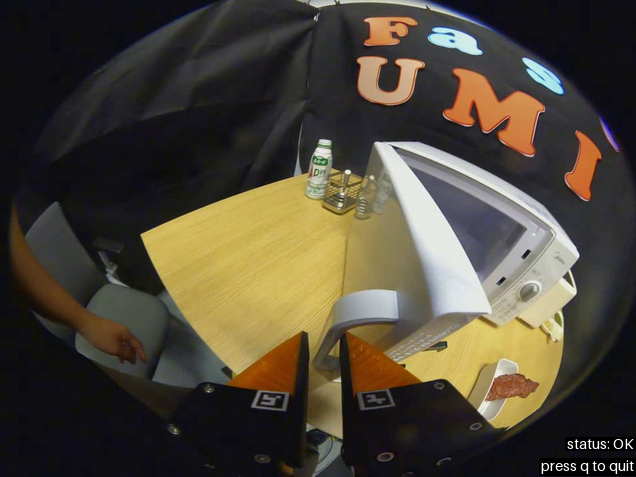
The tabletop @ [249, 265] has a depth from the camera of 385mm.
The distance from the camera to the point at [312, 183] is 554mm.
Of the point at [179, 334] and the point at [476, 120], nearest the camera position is the point at [476, 120].
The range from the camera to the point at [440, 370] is 220mm.
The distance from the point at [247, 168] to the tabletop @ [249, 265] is 764mm.
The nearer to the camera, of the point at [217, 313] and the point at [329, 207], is the point at [217, 313].
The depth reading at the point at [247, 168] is 966mm.
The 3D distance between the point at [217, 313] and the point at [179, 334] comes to 860mm.
